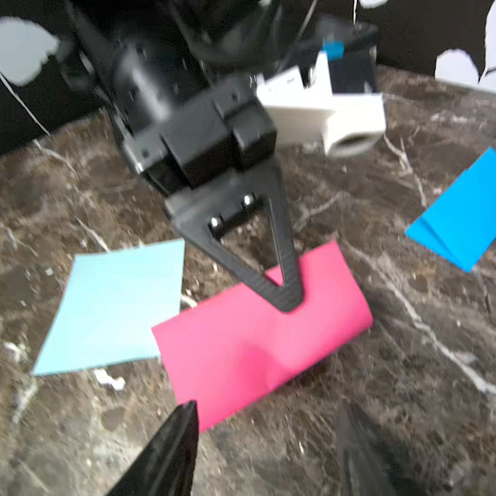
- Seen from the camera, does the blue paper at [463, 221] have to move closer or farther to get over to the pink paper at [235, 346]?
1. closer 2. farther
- 1
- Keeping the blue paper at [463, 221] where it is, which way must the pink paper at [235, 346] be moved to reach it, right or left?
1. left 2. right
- 2
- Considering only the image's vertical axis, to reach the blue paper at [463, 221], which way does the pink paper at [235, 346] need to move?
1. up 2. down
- 1
